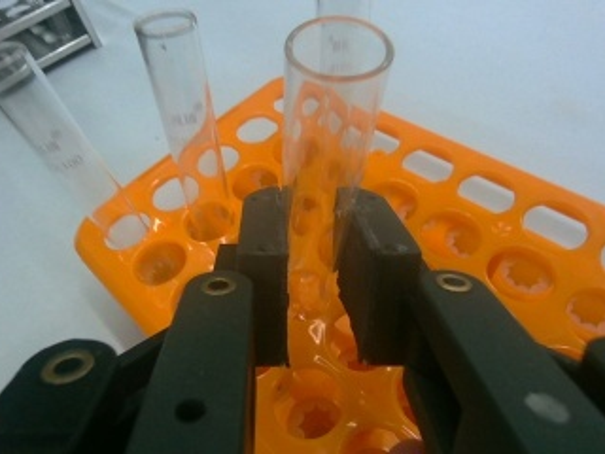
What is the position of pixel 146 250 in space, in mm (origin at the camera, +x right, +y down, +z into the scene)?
(-54, 8, 141)

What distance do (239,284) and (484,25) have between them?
0.965 feet

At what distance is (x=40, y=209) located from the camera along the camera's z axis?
0.228 metres

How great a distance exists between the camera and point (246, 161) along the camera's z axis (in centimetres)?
16.2

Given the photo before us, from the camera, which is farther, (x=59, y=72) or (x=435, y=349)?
(x=59, y=72)

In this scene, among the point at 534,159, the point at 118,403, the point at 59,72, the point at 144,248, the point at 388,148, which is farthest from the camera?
the point at 59,72

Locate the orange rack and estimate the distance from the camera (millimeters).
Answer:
(486, 190), 153 millimeters

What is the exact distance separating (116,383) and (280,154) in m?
0.118

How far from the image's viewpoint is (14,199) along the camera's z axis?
23.6cm

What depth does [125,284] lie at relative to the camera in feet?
0.439

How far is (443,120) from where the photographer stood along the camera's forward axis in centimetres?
23.5

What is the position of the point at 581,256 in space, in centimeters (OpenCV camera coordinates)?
(8.1, 0.9, 12.4)

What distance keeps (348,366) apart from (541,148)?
169 millimetres

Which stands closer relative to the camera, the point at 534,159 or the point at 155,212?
the point at 155,212

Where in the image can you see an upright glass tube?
(335, 114)

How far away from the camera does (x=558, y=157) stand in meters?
0.209

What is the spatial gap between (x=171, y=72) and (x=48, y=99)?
0.116 ft

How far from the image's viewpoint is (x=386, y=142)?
0.168m

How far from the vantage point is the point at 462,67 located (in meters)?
0.263
